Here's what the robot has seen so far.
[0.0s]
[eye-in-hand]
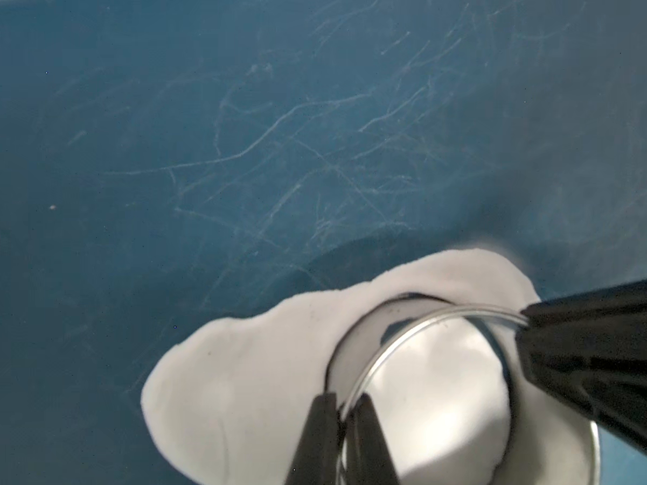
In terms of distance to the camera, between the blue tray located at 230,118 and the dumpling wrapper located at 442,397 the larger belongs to the blue tray.
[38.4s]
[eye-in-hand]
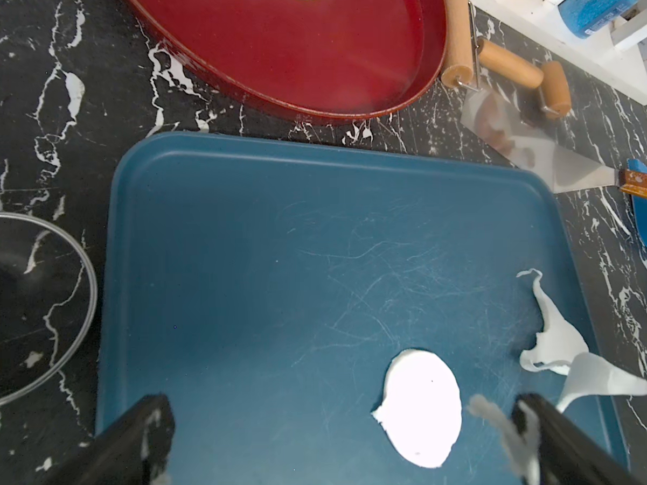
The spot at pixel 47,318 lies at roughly 18.1 cm from the camera.
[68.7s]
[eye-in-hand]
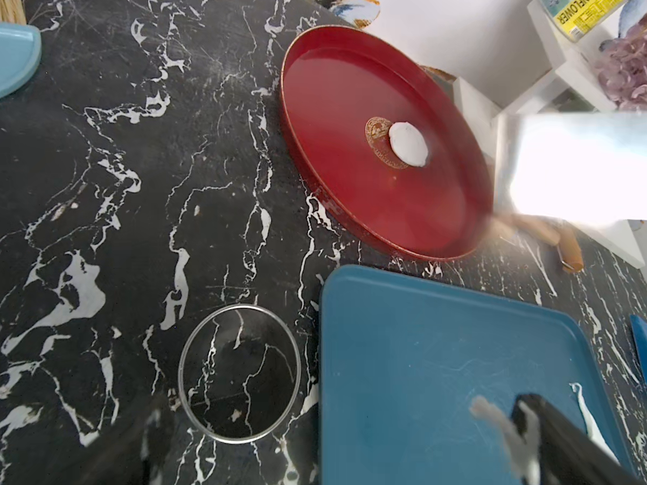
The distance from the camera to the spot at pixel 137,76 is 29.3 cm.
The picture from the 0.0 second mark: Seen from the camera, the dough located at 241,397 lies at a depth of 13.6 cm.
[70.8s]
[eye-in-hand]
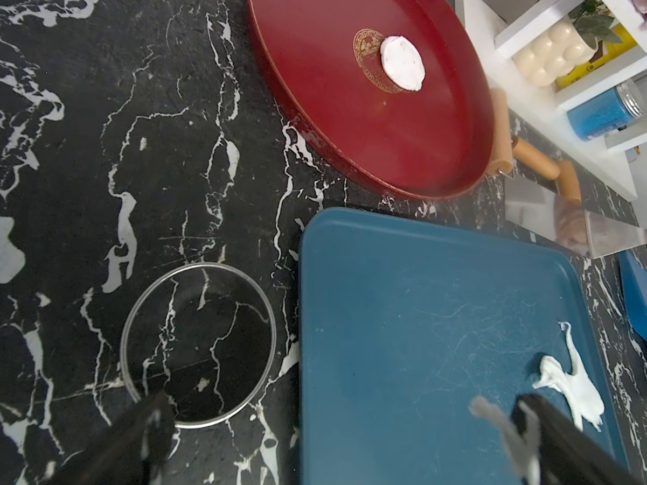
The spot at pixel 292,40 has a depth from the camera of 29.9 cm.
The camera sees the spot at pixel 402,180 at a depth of 32.5 cm.
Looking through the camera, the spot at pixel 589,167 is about 56.1 cm away.
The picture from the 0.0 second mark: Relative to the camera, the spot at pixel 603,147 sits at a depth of 15.0 cm.
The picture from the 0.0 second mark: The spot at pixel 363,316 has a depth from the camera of 13.6 cm.
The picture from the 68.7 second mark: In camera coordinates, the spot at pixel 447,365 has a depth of 32.8 cm.
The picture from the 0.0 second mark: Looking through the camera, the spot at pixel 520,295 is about 13.4 cm away.
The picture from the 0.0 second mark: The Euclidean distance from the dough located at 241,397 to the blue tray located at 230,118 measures 9.9 cm.
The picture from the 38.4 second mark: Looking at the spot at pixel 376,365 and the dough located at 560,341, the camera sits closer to the spot at pixel 376,365.
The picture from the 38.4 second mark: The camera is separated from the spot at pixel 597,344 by 31.6 cm.
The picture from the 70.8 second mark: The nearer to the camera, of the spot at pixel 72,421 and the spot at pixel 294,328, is the spot at pixel 72,421.
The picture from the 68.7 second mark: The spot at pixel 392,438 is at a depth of 27.6 cm.
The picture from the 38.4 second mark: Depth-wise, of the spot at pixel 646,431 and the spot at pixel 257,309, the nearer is the spot at pixel 257,309.
